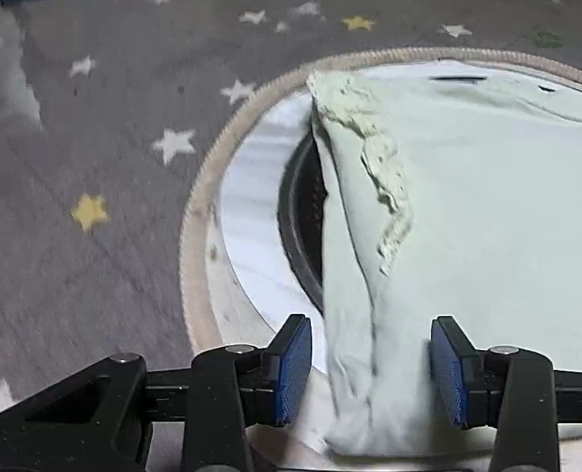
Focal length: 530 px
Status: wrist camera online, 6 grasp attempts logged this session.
How far into the scene is the spot at 91,62, counting from the camera? -> 358 millimetres.
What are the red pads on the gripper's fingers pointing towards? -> The pads on the gripper's fingers are blue, not red.
Are the camera and the spot at 343,24 less than 500 millimetres apart? -> Yes.
farther from camera: the grey star-printed tablecloth located at 13,156 or the spot at 49,307? -> The grey star-printed tablecloth located at 13,156.
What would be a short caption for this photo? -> Gripper above a folded cloth
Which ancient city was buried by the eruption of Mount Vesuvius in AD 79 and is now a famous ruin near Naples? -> Pompeii
Is the spot at 92,261 or is the spot at 73,352 the farther one from the camera? -> The spot at 92,261.
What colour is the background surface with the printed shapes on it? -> Grey
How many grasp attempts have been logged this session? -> 6 grasp attempts
